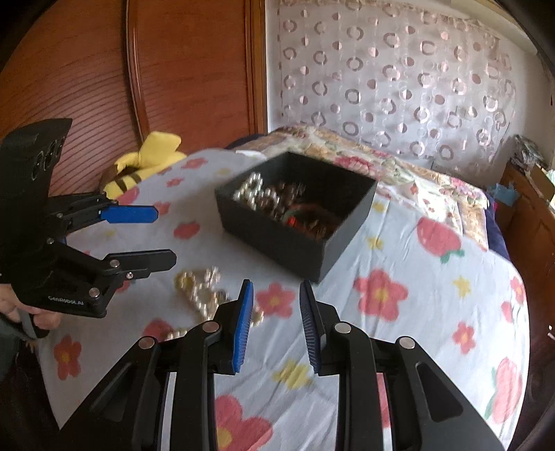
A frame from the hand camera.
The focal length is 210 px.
Question: Please report the distance between the lens and the point at x=165, y=348. Use a full sentence.
Answer: By my estimate, the point at x=165, y=348 is 7 cm from the camera.

Question: The floral quilt located at x=416, y=173: how much farther than the round table located at x=433, y=312? Use a full sentence.
Answer: The depth of the floral quilt located at x=416, y=173 exceeds that of the round table located at x=433, y=312 by 78 cm.

Question: From where the camera stands, is the black open jewelry box located at x=295, y=208 or the wooden wardrobe located at x=173, y=69 closer? Use a full sentence.
Answer: Of the black open jewelry box located at x=295, y=208 and the wooden wardrobe located at x=173, y=69, the one in front from the camera's view is the black open jewelry box.

Question: distance from the wooden wardrobe located at x=173, y=69 to the floral quilt located at x=416, y=173? Use a full sentence.
Answer: Going straight from the wooden wardrobe located at x=173, y=69 to the floral quilt located at x=416, y=173 covers 128 cm.

Question: Find which of the point at x=140, y=245 and the point at x=348, y=65 lies farther from the camera. Use a full sentence.
Answer: In terms of distance to the camera, between the point at x=140, y=245 and the point at x=348, y=65 the larger belongs to the point at x=348, y=65.

Question: camera to the point at x=395, y=353 longer than camera to the point at x=245, y=223?
Answer: no

